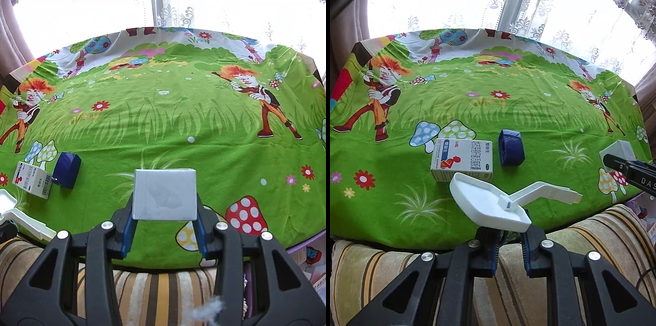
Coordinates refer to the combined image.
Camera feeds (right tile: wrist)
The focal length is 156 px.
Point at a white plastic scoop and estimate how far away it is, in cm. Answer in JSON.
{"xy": [486, 201], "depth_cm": 8.8}
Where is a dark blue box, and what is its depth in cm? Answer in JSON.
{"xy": [511, 151], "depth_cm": 20.3}
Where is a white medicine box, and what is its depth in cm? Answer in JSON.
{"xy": [461, 160], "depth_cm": 16.1}
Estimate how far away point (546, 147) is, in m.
0.255
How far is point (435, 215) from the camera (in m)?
0.164
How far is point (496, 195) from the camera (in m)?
0.106
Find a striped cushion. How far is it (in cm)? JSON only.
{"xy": [587, 240], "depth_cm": 14.6}
